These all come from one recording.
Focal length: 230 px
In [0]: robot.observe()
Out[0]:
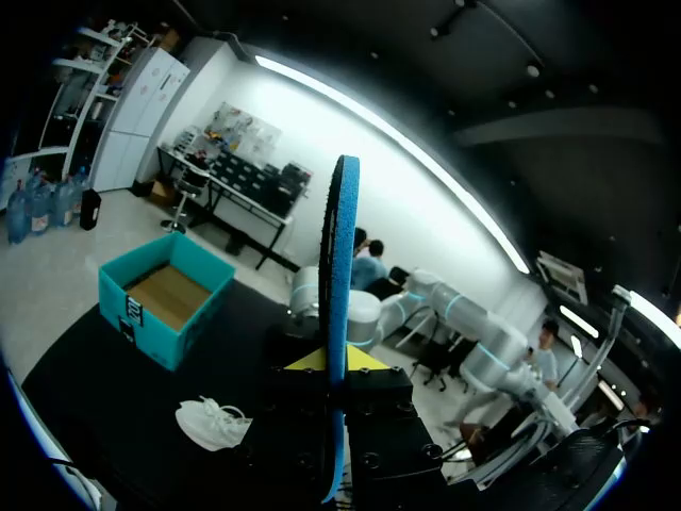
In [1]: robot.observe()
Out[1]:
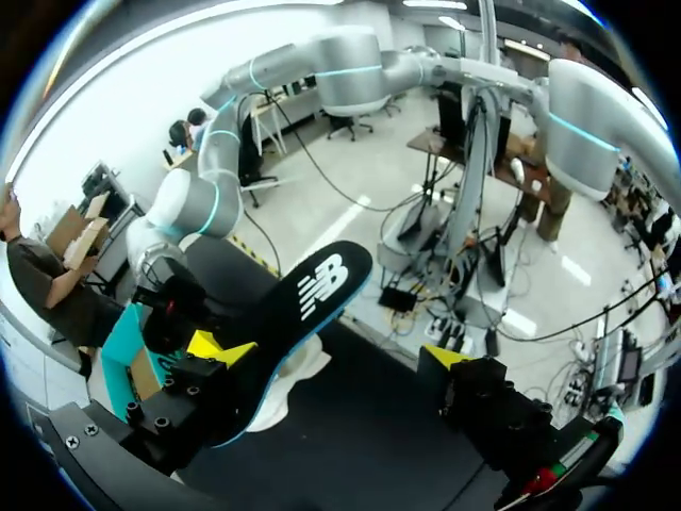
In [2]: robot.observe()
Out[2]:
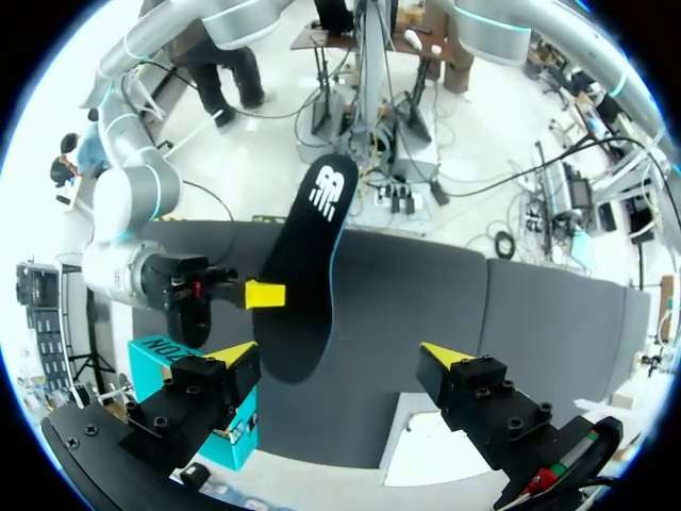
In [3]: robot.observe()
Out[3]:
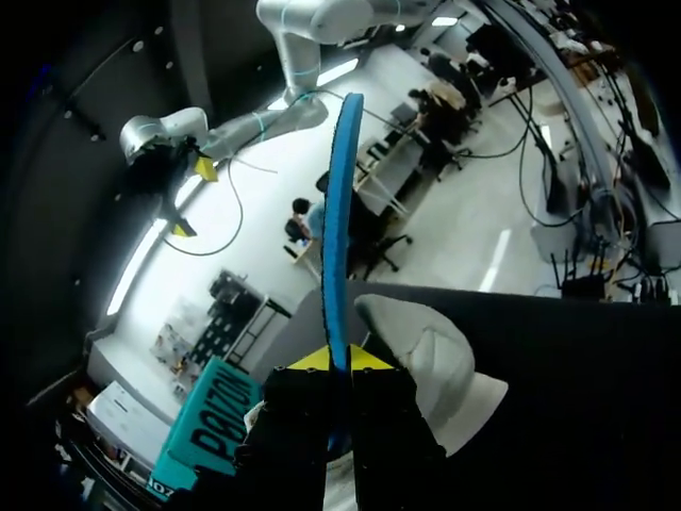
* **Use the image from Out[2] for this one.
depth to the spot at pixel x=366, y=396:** 1.6 feet
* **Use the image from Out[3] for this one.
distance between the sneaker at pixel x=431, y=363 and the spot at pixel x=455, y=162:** 9.9 feet
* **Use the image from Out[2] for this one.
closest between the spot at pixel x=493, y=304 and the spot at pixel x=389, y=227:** The spot at pixel x=493, y=304
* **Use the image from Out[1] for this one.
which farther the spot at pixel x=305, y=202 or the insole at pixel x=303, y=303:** The spot at pixel x=305, y=202
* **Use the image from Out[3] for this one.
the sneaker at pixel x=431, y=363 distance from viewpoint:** 0.4 feet
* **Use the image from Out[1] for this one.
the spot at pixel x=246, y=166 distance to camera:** 6.5 feet
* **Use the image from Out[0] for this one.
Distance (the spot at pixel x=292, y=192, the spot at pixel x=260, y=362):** 7.7 feet
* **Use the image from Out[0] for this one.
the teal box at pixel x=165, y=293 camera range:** 1.9 feet
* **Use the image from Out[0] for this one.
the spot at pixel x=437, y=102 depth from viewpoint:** 7.6 feet
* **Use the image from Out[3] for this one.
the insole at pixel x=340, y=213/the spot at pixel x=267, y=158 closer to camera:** The insole at pixel x=340, y=213
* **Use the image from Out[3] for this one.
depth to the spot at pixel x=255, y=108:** 8.5 feet
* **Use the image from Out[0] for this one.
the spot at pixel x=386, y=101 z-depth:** 8.0 feet
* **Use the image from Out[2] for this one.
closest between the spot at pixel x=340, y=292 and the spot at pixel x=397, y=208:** The spot at pixel x=340, y=292
